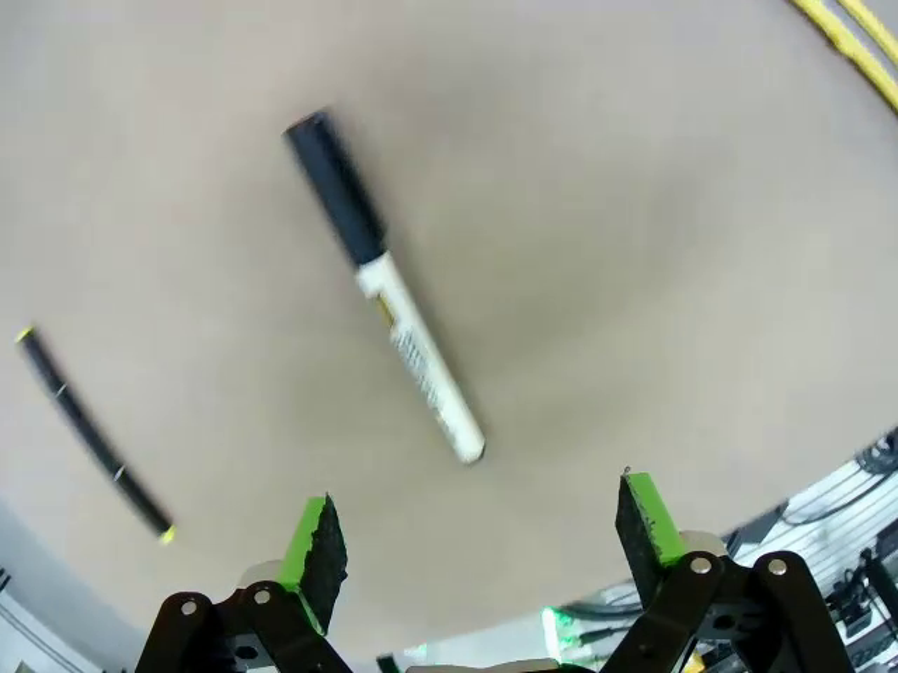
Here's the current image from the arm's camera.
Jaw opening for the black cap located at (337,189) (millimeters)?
14 mm
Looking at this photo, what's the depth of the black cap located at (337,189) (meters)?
0.150 m
